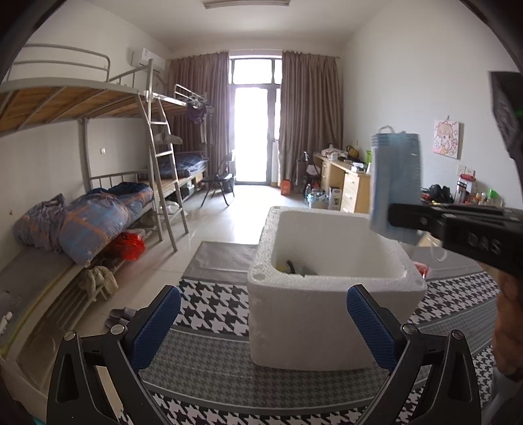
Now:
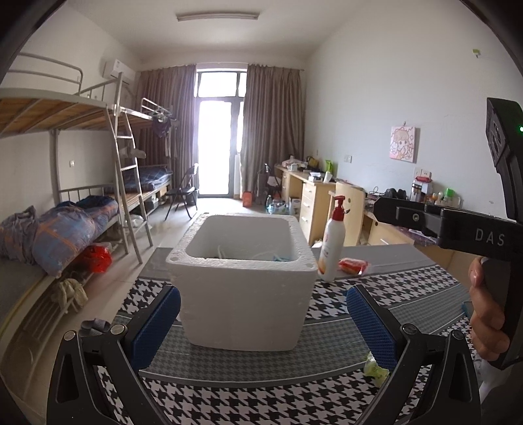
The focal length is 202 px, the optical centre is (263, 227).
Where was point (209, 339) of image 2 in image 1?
[281, 362]
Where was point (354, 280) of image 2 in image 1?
hidden
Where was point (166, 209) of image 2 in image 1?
[202, 195]
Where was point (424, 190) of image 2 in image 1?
[468, 189]
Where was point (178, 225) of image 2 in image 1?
[215, 212]
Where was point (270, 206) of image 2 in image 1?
[309, 195]
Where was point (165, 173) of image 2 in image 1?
[201, 159]
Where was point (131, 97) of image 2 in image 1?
[162, 85]
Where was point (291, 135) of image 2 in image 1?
[329, 123]
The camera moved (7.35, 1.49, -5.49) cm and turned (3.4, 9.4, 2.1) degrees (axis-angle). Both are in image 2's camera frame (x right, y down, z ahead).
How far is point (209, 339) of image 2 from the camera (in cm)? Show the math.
Match in image 1: (281, 362)
Lens distortion: too large to triangulate
Depth ≈ 25.7 cm
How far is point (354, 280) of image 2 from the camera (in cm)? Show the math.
Match in image 1: hidden, so can't triangulate
Depth ≈ 45.5 cm
